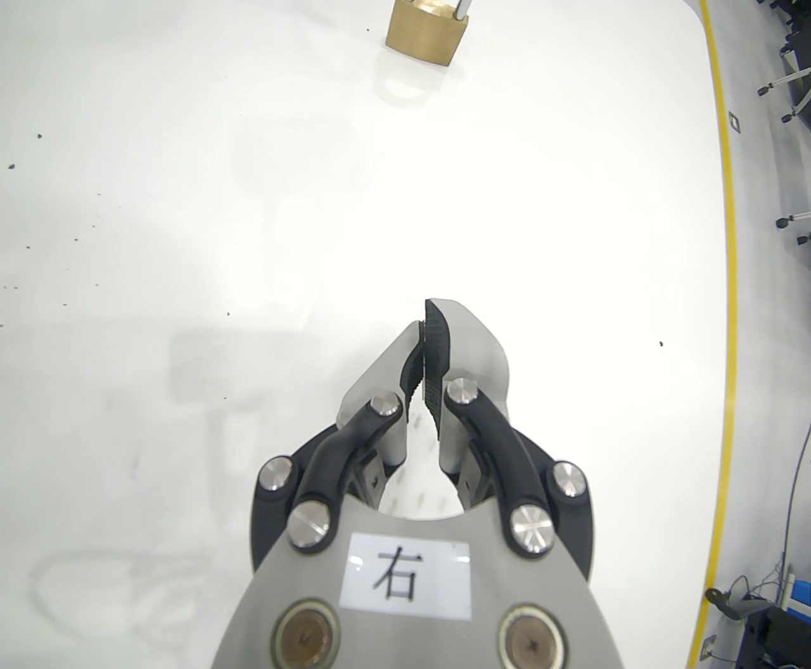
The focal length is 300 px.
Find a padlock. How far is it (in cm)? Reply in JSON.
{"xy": [424, 34], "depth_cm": 17.8}
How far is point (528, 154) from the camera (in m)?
0.211
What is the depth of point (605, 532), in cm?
20.2
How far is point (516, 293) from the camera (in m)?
0.196
